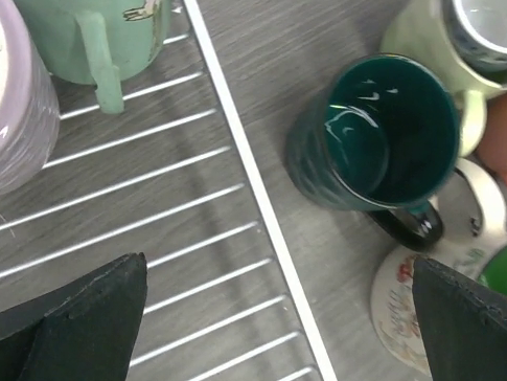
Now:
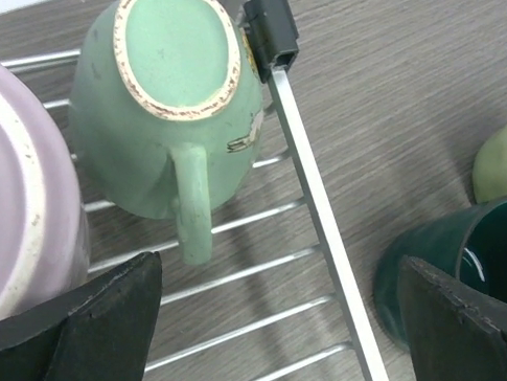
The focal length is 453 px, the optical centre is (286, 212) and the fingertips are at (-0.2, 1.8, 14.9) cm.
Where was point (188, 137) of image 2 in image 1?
[86, 5]
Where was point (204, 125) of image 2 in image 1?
out of view
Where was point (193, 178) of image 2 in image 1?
[96, 39]
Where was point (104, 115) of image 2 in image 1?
out of view
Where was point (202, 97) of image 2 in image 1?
out of view
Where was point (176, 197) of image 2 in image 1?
[85, 54]
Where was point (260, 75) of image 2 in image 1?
out of view
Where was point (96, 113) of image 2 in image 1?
out of view
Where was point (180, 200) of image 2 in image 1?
[88, 56]
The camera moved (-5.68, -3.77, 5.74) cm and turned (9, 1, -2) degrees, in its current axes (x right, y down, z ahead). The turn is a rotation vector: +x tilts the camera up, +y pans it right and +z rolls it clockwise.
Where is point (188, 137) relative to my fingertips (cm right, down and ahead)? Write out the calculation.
Same point in image 1: (86, 5)
Lens distortion: small
Without the rotation = (86, 5) rotated by (-9, -1, 2) degrees = (94, 78)
Disparity in x = 94 − 188 = -94 px
Pixels from centre = 94 − 286 = -192 px
Depth = (focal length × move right − pixels from centre × move ahead) / disparity = (453 × (-5.68) − (-192) × 5.74) / (-94) = (-2573.04 − (-1102.08)) / (-94) = -1470.96 / (-94) = 15.6 cm
Right of the camera = (x − centre x) × depth / focal length = (188 − 286) × 15.6 / 453 = -3.4 cm
Down from the camera = (y − centre y) × depth / focal length = (137 − 212) × 15.6 / 453 = -2.6 cm
From the fingertips = (right, down, depth) − fingertips = (-3.4, -2.6, 15.6) − (-0.2, 1.8, 14.9) = (-3.2, -4.4, 0.7) cm
If I closed now, would that point be between the fingertips? no
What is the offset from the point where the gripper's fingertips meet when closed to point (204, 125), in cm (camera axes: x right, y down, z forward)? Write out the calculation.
Same point in image 1: out of view, so can't triangulate
Depth by eye ≈ 15.1 cm
Right of the camera = (x − centre x) × depth / focal length = (204 − 286) × 15.1 / 453 = -2.7 cm
Down from the camera = (y − centre y) × depth / focal length = (125 − 212) × 15.1 / 453 = -2.9 cm
From the fingertips = (right, down, depth) − fingertips = (-2.7, -2.9, 15.1) − (-0.2, 1.8, 14.9) = (-2.5, -4.7, 0.2) cm
If I closed now, would that point be between the fingertips? no
